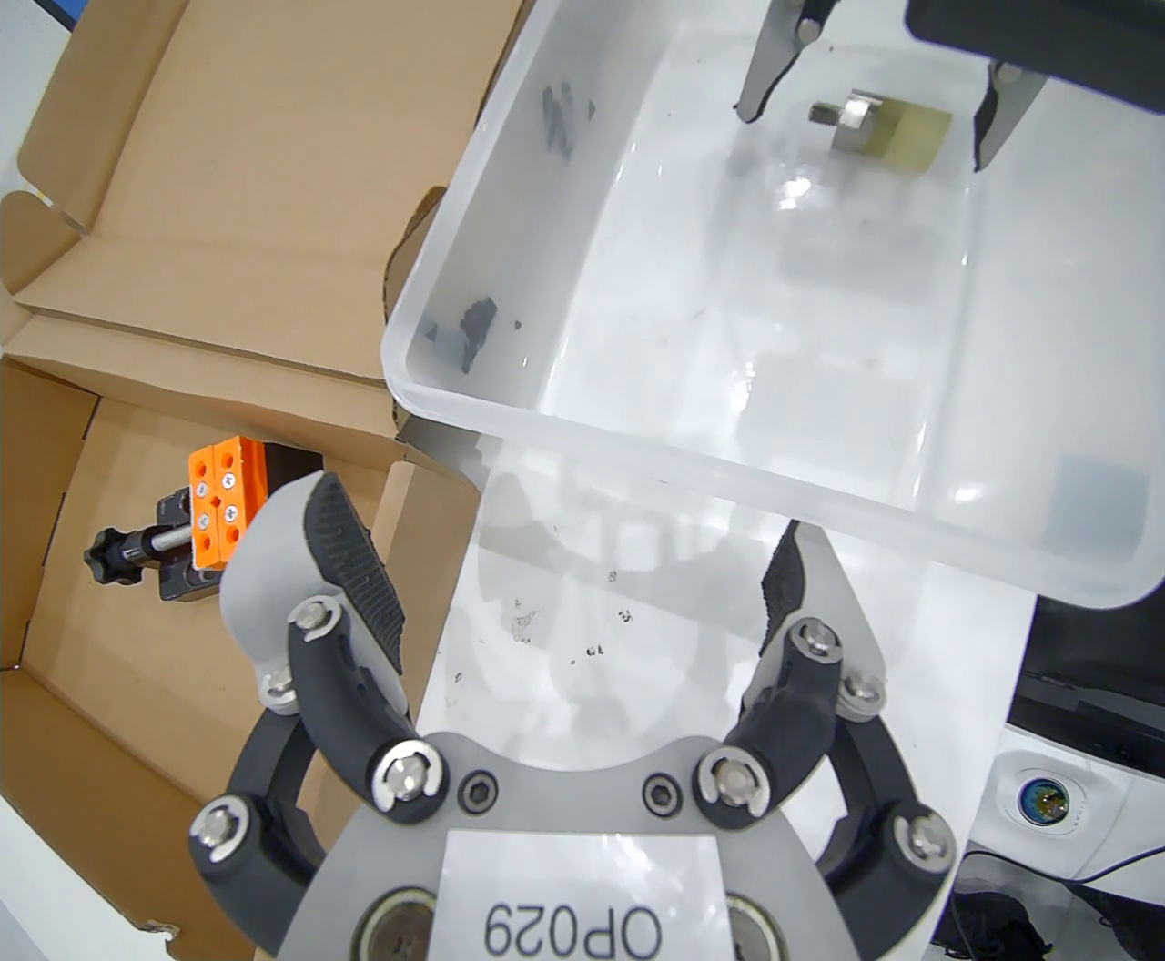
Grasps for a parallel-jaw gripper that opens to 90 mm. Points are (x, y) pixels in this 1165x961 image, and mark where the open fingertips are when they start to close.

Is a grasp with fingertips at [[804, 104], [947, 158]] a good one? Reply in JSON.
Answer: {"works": true}

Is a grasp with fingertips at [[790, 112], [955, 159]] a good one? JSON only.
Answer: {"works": true}

